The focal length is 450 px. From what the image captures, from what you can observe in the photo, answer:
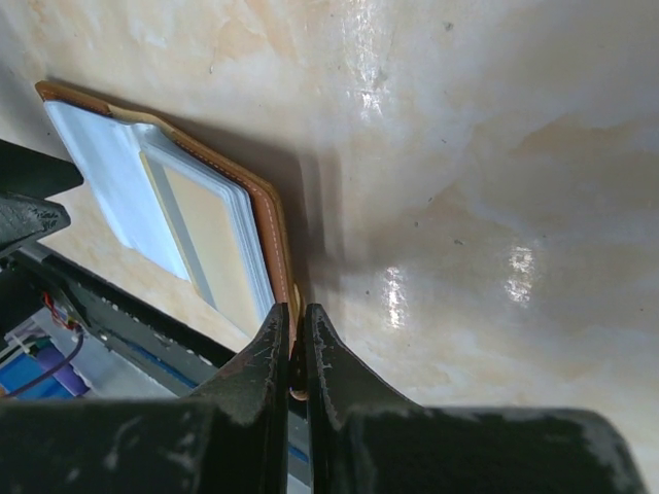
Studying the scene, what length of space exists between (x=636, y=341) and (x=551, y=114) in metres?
0.062

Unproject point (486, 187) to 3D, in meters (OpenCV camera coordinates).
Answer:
(0.038, -0.014, 0.110)

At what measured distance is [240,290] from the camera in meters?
0.181

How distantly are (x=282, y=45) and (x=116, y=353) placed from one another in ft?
1.607

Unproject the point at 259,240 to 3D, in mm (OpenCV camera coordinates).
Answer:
(-24, -2, 153)

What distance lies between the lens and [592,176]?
94mm

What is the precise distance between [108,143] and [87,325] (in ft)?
1.251

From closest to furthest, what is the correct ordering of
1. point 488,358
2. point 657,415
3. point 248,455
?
1. point 248,455
2. point 657,415
3. point 488,358

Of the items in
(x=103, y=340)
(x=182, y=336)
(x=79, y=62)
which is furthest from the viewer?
(x=103, y=340)

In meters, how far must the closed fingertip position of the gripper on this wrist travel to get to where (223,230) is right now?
0.041

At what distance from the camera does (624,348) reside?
11.5 centimetres

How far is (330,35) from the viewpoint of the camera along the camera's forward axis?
109 mm

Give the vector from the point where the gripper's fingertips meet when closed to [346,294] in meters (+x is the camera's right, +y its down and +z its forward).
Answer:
(0.016, -0.003, 0.025)

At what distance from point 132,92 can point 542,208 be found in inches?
6.06

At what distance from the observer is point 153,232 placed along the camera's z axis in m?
0.223

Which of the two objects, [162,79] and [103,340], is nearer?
[162,79]

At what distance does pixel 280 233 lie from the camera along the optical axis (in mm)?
147

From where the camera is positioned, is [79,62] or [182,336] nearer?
[79,62]

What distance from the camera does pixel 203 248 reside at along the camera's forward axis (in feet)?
0.589

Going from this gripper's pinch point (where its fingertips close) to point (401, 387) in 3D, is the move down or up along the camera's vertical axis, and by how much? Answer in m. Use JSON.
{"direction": "down", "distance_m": 0.039}

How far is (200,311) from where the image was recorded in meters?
0.278

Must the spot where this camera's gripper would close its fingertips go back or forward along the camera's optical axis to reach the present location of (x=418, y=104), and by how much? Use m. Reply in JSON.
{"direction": "back", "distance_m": 0.042}

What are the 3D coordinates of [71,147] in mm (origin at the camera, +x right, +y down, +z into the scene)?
(-133, -51, 224)

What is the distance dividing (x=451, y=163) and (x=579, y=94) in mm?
32

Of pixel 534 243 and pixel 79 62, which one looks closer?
pixel 534 243

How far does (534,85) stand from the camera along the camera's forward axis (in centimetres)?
9.0

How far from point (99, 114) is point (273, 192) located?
0.334 ft
